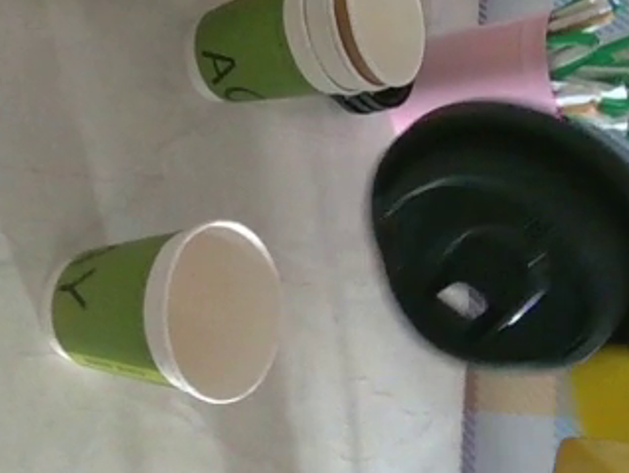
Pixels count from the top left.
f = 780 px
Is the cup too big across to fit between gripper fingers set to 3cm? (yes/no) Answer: yes
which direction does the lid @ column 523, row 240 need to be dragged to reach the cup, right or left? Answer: left
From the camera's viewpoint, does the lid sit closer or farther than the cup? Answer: closer
